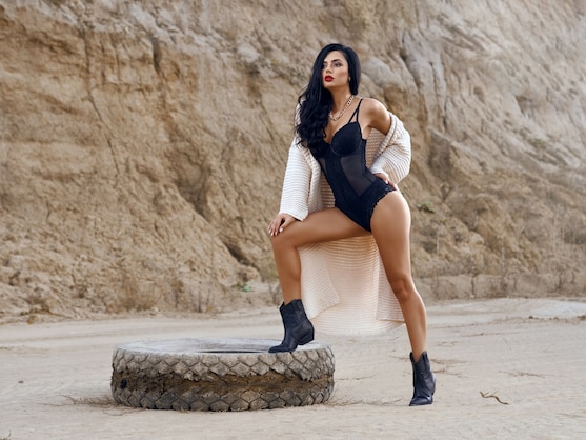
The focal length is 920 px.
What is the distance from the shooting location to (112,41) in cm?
1806

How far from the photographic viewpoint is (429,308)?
1503 centimetres

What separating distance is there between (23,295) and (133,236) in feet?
9.57

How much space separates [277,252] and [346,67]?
1299 mm

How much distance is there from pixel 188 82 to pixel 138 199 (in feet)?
10.3

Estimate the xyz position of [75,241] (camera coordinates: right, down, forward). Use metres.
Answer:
(-3.71, 0.37, 15.70)

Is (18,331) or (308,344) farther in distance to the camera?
(18,331)

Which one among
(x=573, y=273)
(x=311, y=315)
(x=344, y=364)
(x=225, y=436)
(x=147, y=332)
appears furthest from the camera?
(x=573, y=273)

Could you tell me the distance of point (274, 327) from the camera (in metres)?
12.5

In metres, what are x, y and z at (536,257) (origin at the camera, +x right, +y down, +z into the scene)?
(5.36, 0.82, 20.19)

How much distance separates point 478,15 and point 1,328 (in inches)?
784

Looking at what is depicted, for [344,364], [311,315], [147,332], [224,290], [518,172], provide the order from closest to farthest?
1. [311,315]
2. [344,364]
3. [147,332]
4. [224,290]
5. [518,172]

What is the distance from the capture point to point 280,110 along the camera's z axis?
20.0m

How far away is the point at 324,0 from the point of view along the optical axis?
22837 millimetres

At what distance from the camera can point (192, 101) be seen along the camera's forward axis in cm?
1880

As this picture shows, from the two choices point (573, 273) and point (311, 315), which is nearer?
point (311, 315)

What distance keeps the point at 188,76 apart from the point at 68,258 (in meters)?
5.46

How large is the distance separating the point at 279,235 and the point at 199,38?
14439mm

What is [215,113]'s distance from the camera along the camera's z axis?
19.1 meters

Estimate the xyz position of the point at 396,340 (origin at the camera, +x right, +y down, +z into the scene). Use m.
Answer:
(1.20, 1.40, 10.67)

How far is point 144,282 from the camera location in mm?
14722

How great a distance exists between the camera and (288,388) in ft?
19.2

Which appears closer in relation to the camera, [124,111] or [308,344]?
[308,344]
